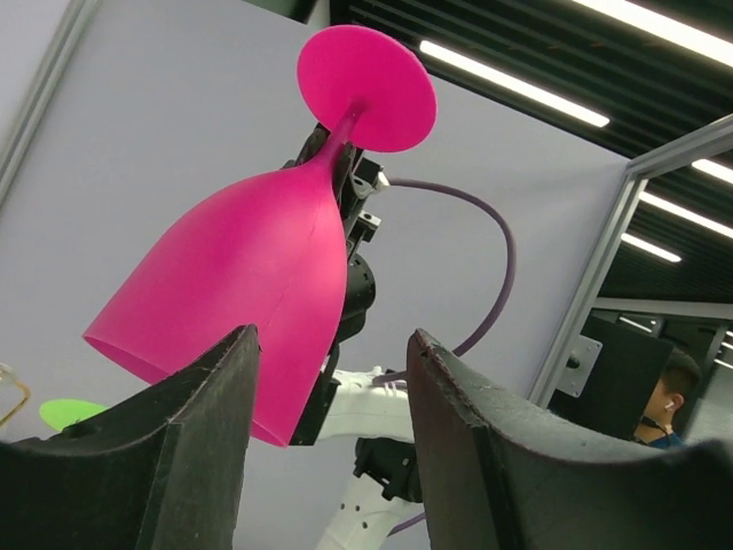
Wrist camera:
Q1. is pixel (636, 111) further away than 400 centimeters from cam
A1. nope

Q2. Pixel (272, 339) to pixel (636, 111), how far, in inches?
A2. roughly 121.4 inches

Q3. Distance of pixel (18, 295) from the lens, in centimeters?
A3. roughly 84.4 centimeters

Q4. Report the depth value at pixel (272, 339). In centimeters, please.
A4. roughly 15.6 centimeters

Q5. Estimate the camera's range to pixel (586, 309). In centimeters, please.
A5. roughly 89.9 centimeters

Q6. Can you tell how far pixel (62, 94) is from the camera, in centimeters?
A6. roughly 84.7 centimeters

